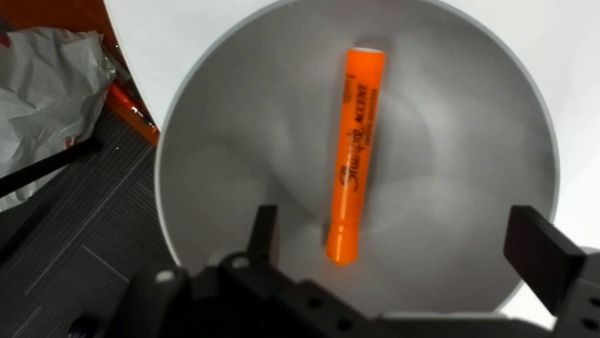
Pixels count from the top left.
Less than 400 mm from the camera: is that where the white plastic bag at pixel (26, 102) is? no
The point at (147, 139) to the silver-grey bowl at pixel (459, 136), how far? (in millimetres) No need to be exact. My estimate is 916 mm.
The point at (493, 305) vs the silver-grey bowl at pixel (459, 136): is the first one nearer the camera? yes
